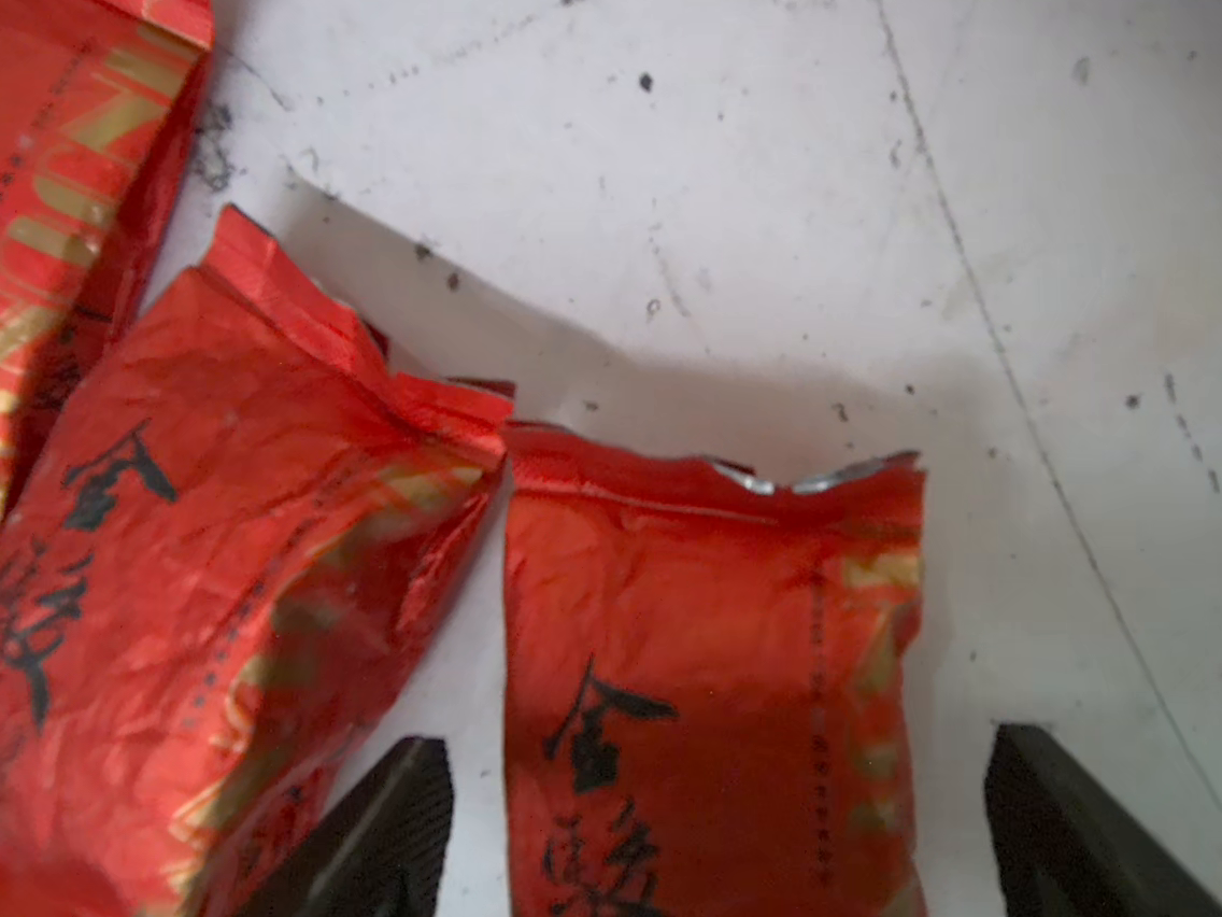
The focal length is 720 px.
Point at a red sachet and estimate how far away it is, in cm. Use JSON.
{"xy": [712, 603], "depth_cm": 8.8}
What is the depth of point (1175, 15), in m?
0.101
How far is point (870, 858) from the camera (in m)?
0.083
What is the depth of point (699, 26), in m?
0.108
